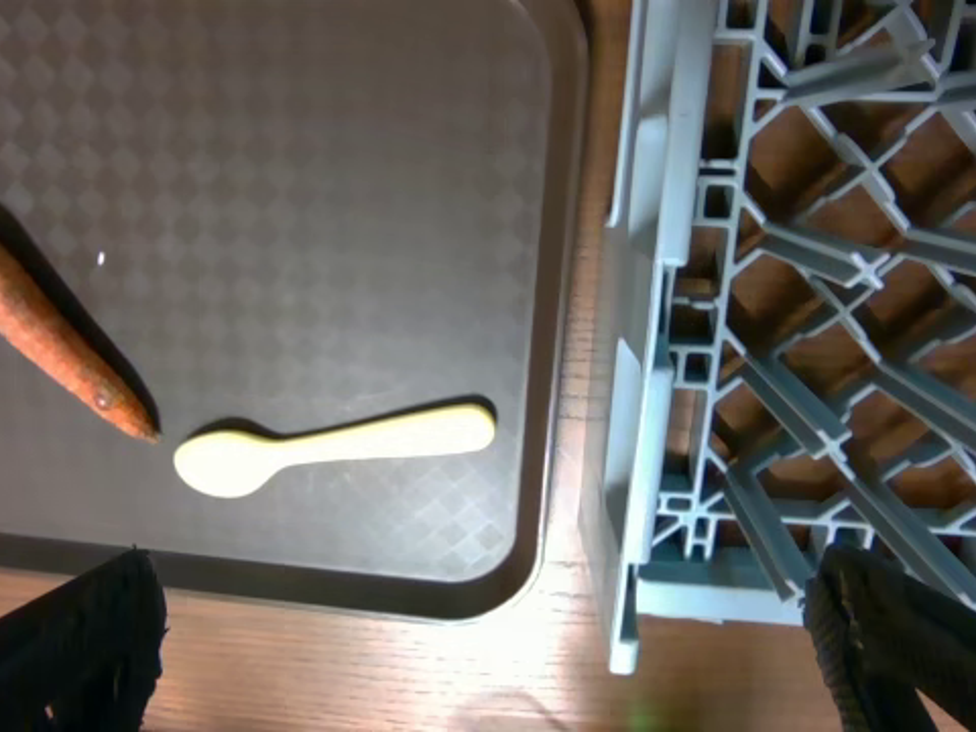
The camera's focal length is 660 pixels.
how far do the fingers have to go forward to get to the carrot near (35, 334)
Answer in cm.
19.7 cm
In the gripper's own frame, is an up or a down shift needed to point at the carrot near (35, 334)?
down
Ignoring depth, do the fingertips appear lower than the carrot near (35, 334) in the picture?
yes
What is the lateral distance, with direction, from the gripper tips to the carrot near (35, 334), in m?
left 0.196 m
